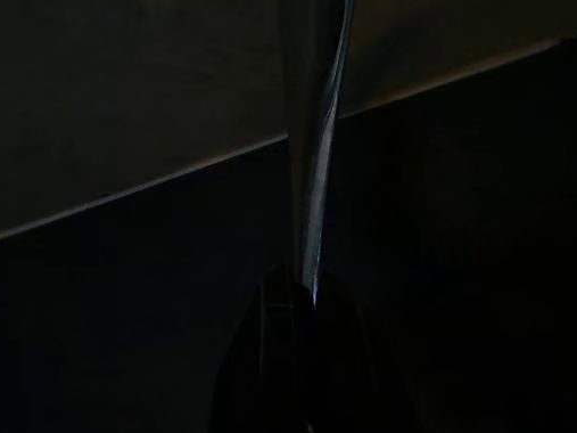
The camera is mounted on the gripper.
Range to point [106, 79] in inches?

About 13.9 inches.

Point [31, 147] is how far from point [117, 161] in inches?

About 4.6 inches.

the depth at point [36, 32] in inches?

About 10.9 inches.

